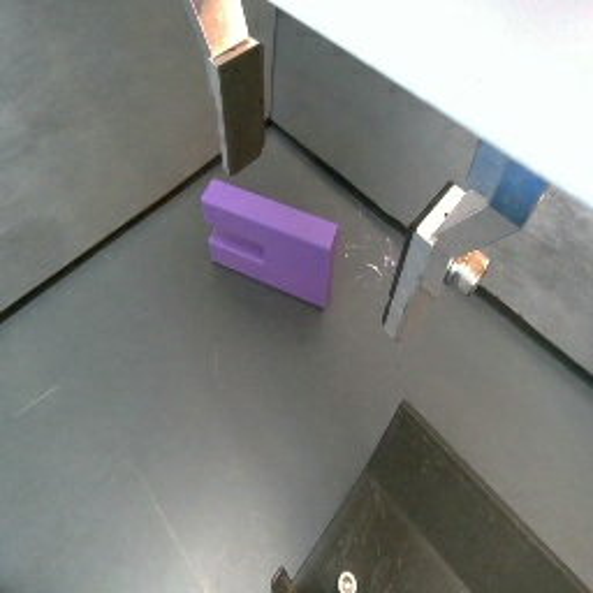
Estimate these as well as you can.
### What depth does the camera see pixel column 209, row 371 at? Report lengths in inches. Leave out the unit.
10.2

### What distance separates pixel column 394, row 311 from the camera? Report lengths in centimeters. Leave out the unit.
13.5

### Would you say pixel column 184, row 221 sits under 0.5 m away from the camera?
yep

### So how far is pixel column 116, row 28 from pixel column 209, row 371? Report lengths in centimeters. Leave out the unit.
23.6

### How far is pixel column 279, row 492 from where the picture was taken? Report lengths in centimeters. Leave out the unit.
22.1

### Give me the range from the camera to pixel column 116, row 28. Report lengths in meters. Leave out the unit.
0.307

